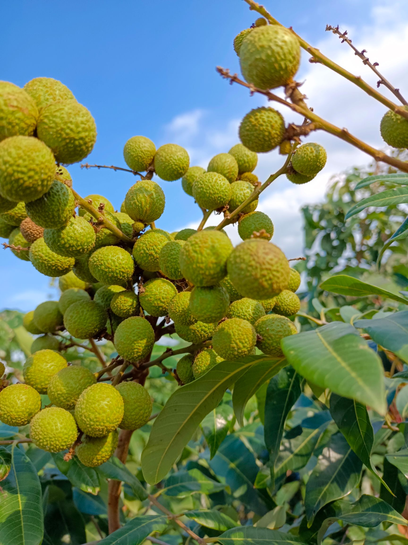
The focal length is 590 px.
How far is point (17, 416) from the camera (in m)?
0.286
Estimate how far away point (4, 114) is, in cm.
22.0
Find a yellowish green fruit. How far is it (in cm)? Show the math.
Position in the image: (133, 339)
Edge pixels: (130, 361), (138, 316)
Apparent size = √((138 − 130)² + (361 − 316)²) = 46 px
True size ≈ 2.3 cm
Depth = focal length × true size ÷ apparent size = 590 × 2.3 ÷ 46 = 29.5 cm
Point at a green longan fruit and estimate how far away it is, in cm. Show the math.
Position in the image: (269, 56)
Edge pixels: (255, 85), (284, 27)
Apparent size = √((284 − 255)² + (85 − 27)²) = 65 px
True size ≈ 2.5 cm
Depth = focal length × true size ÷ apparent size = 590 × 2.5 ÷ 65 = 22.7 cm
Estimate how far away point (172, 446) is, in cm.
27.9
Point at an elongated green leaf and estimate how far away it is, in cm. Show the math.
Position in the image: (188, 415)
Edge pixels: (142, 470), (247, 356)
Apparent size = √((247 − 142)² + (470 − 356)²) = 155 px
True size ≈ 7.3 cm
Depth = focal length × true size ÷ apparent size = 590 × 7.3 ÷ 155 = 27.8 cm
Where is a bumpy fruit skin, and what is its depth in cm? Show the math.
Position in the image: (258, 269)
Edge pixels: (233, 250), (285, 289)
Apparent size = √((285 − 233)² + (289 − 250)²) = 65 px
True size ≈ 2.4 cm
Depth = focal length × true size ÷ apparent size = 590 × 2.4 ÷ 65 = 21.8 cm
